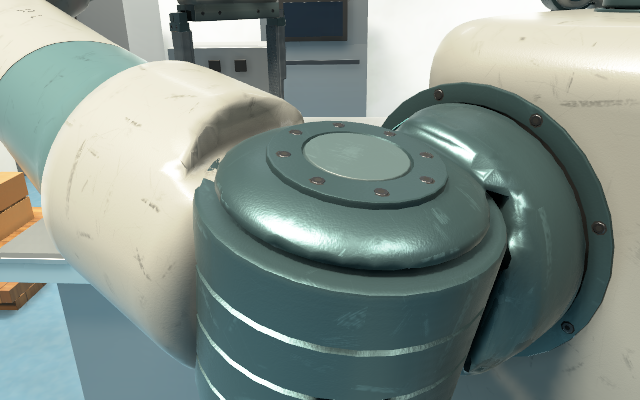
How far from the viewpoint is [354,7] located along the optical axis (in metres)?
3.263

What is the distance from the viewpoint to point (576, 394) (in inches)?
9.14

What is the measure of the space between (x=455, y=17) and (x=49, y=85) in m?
4.151

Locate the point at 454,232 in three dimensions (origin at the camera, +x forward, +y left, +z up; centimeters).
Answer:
(15.1, -4.0, -1.0)

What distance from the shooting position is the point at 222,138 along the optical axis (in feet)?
0.660

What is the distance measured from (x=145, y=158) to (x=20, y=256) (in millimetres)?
763

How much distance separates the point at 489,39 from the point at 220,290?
164mm

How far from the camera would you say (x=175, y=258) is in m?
0.171

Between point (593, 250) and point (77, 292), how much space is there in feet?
2.947

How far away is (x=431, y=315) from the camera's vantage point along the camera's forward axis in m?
0.143

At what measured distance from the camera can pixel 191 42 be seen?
643 mm

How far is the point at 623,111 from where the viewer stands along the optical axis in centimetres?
18.8

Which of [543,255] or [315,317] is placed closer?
[315,317]

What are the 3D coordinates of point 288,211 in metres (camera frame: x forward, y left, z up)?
(0.147, 0.009, -0.003)

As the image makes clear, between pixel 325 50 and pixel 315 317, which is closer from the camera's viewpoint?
pixel 315 317

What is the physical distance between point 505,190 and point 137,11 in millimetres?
3878

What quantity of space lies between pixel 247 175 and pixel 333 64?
3.360m

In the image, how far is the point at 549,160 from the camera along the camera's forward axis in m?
0.205

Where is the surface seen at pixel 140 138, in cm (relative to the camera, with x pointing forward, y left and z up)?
(19.0, 6.7, 2.3)

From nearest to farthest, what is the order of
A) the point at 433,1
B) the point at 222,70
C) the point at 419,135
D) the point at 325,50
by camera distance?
the point at 419,135
the point at 222,70
the point at 325,50
the point at 433,1

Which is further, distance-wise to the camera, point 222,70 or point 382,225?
point 222,70

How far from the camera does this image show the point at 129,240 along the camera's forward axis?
18.0cm

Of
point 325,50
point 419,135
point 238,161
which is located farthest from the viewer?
point 325,50
